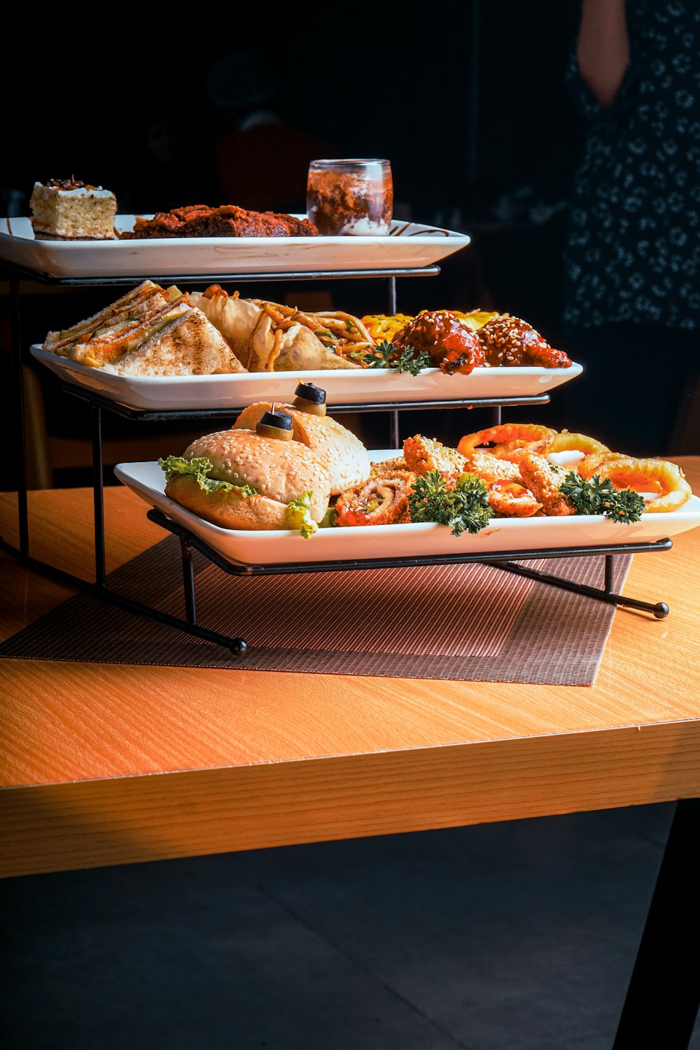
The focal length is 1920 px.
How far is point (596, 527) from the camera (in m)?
1.080
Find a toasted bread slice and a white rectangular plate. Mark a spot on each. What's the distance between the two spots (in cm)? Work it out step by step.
Toasted bread slice: pixel (180, 351), depth ≈ 114.3 cm
White rectangular plate: pixel (287, 386), depth ≈ 114.1 cm
Gap in the image plane ≈ 6.7 cm
Depth gap = 114.3 - 114.1 = 0.2 cm
Straight-line distance = √(gap in the image plane² + depth gap²) = √(6.7² + 0.2²) = 6.7 cm
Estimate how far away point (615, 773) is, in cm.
99.8
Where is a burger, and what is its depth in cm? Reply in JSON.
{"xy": [251, 478], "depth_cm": 105.6}
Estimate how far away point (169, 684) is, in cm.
104.1
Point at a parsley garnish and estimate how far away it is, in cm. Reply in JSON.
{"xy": [450, 502], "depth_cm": 106.1}
